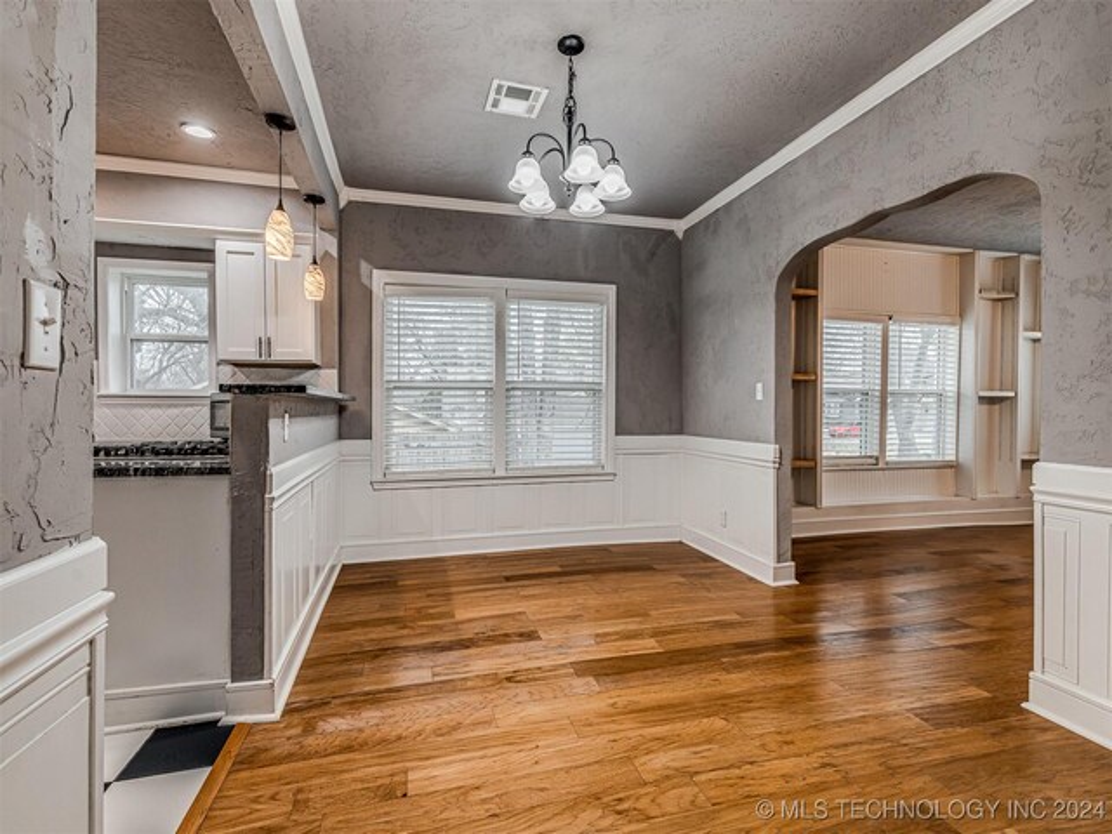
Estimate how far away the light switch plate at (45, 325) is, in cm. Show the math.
Edges: (42, 281), (41, 370)
Actual span ≈ 12.3 cm
Apparent span = √((42 - 41)² + (370 - 281)²) = 89 px
Focal length ≈ 550 px
Depth = focal length · actual span / apparent span = 550 · 12.3 / 89 = 76.0 cm
